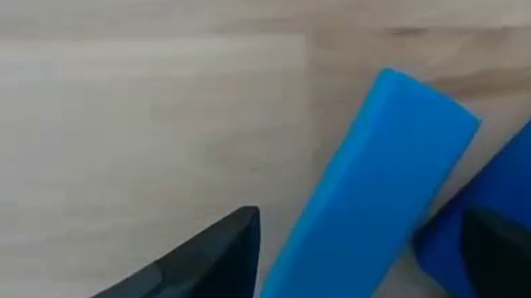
Input: What planar nudge makes the fingers point straight at the blue bar @ [361, 224]?
Output: Left: 0.1 inches, then up: 0.1 inches.
Input: So how far away from us is the blue bar @ [361, 224] in this picture?
Output: About 4.2 inches.
